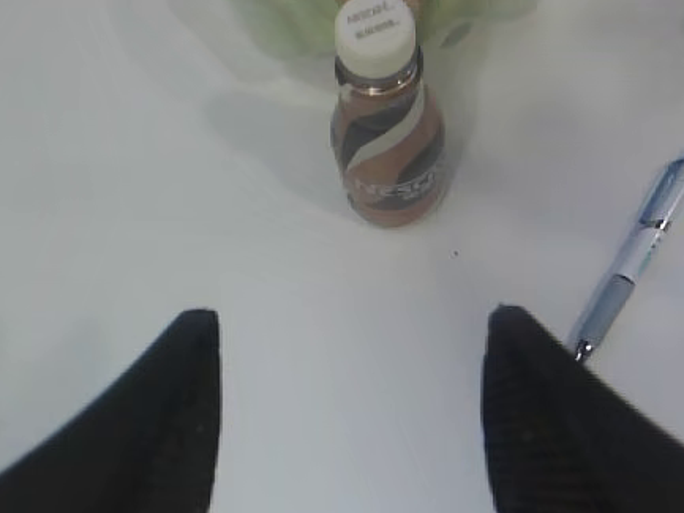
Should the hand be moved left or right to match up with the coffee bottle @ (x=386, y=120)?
Right!
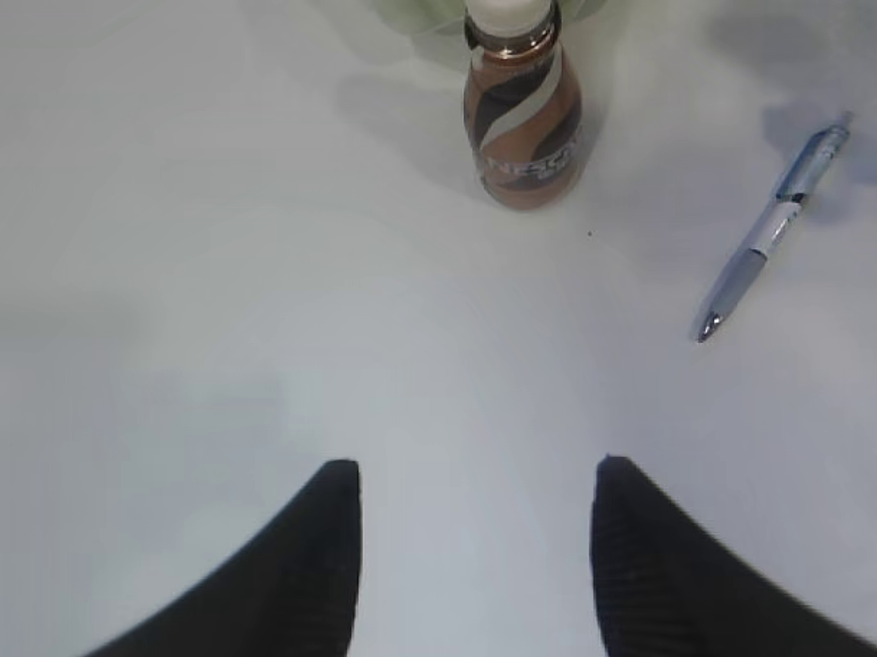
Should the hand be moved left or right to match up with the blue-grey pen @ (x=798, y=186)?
Right!
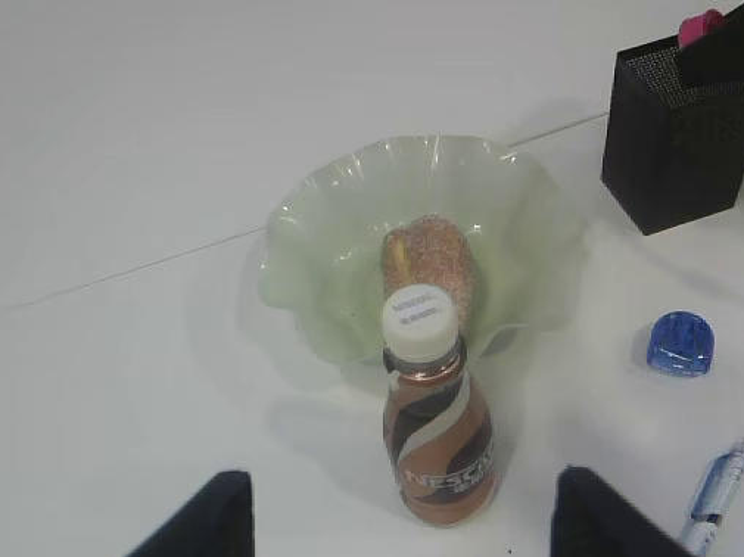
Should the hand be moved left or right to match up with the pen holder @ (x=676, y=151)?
Right!
